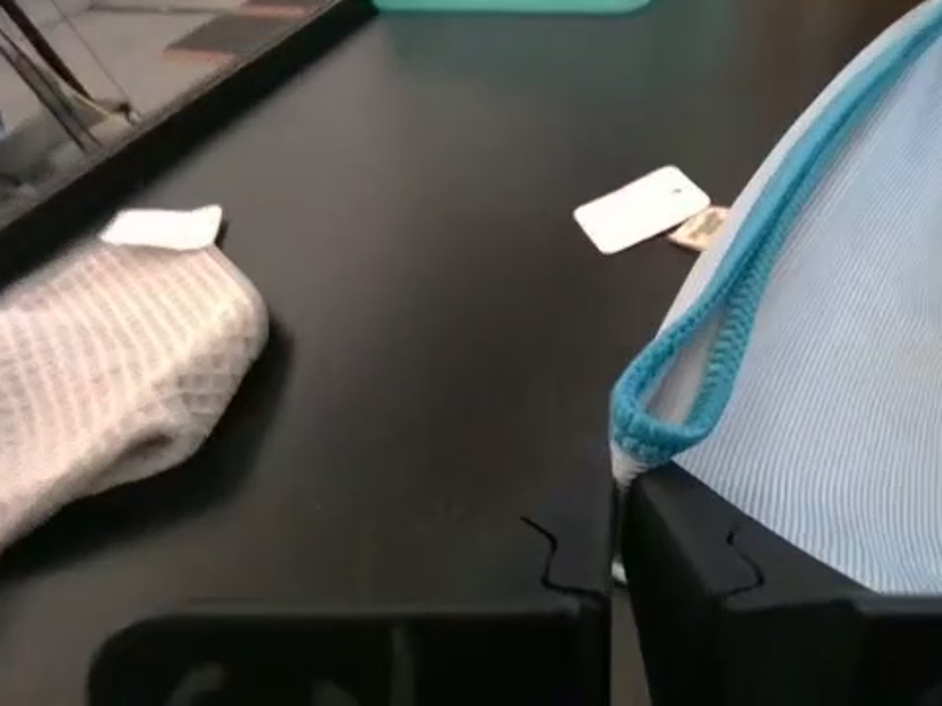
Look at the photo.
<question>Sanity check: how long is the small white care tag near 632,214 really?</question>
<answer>0.051 m</answer>
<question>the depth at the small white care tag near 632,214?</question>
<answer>0.270 m</answer>
